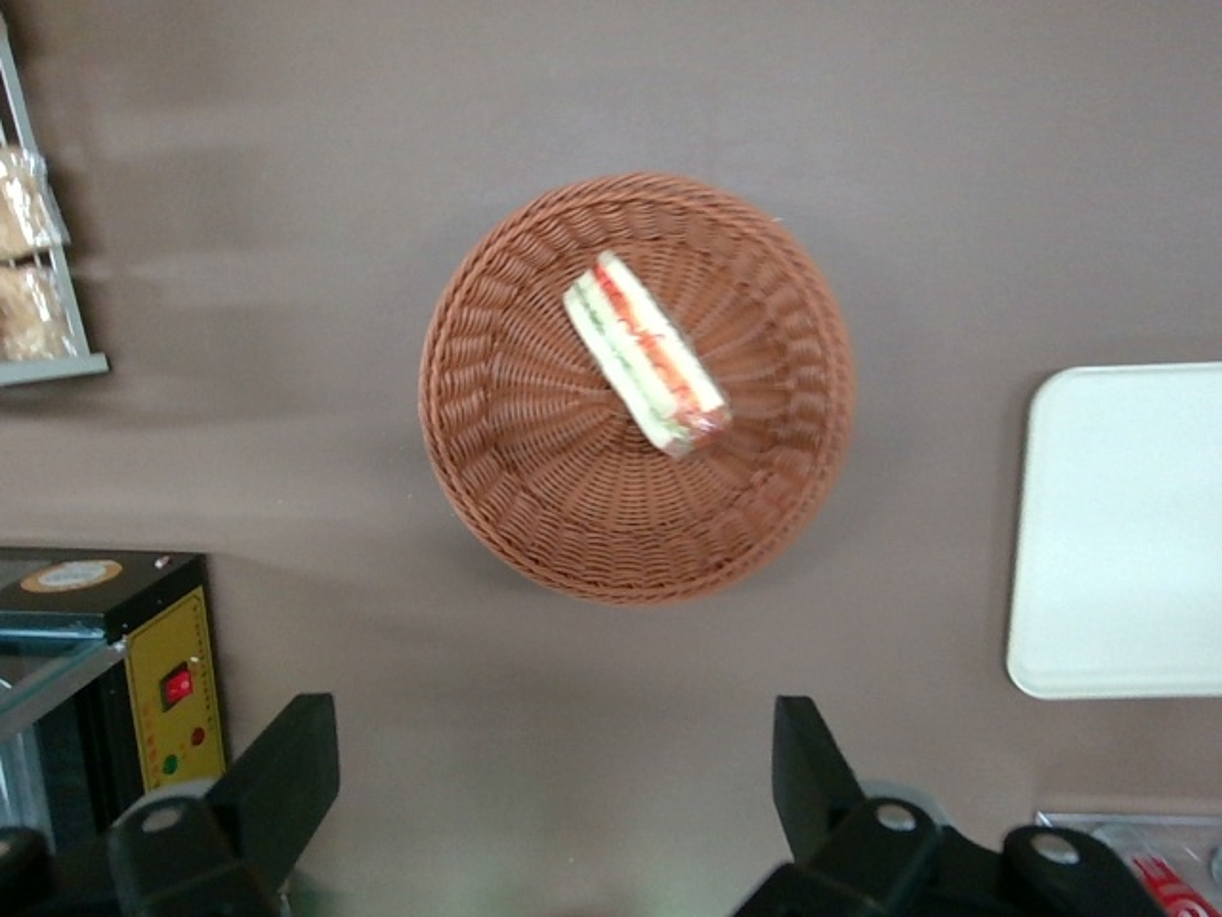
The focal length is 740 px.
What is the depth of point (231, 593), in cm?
60.4
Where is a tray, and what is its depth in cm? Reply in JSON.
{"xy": [1127, 537], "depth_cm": 56.6}
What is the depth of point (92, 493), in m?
0.587
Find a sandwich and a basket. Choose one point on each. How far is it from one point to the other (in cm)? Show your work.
Sandwich: pixel (646, 354), depth ≈ 44.8 cm
Basket: pixel (516, 438), depth ≈ 55.3 cm
Offset across the image ≈ 10.4 cm
Depth offset = 55.3 − 44.8 = 10.5 cm
Distance = √(offset across the image² + depth offset²) = √(10.4² + 10.5²) = 14.8 cm
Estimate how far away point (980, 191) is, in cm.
51.2
